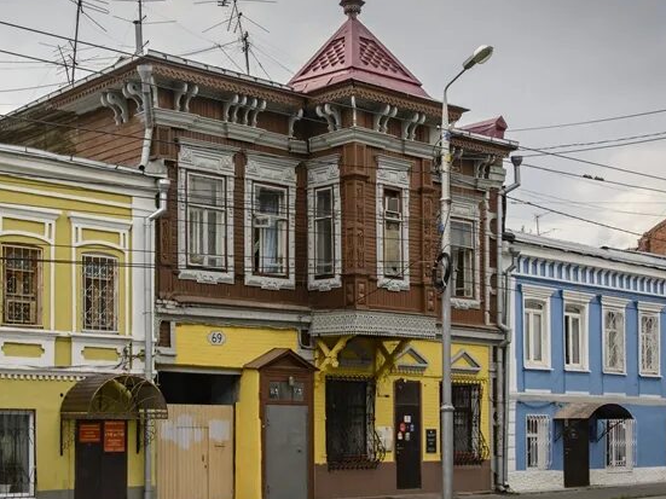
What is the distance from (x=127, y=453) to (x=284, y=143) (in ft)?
25.3

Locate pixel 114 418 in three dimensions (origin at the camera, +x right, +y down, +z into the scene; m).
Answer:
(-4.03, 3.12, 23.70)

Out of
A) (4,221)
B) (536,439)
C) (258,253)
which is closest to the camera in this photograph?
(4,221)

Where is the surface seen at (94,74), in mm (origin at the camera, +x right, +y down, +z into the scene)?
(-4871, -3587, 26321)

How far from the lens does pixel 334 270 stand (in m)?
27.6

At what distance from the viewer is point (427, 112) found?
95.0 feet

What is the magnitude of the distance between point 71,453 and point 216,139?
717cm

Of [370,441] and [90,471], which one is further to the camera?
[370,441]

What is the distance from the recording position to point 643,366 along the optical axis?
37952 mm

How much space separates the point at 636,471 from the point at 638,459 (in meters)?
0.43

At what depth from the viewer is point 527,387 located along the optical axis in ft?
110

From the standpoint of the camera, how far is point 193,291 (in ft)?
84.5

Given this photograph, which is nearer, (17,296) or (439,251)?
(17,296)

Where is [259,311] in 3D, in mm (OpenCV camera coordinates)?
(-1530, 1279, 26806)

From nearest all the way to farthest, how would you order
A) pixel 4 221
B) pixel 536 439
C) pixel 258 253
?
pixel 4 221 < pixel 258 253 < pixel 536 439

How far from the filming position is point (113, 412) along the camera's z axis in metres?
23.5

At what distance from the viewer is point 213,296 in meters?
26.1

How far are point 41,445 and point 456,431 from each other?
39.6ft

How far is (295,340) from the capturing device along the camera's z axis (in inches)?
1088

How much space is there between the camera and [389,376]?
29.3m

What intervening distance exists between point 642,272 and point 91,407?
65.8 feet

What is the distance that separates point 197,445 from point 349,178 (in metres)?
6.43

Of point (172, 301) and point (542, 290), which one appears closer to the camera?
point (172, 301)
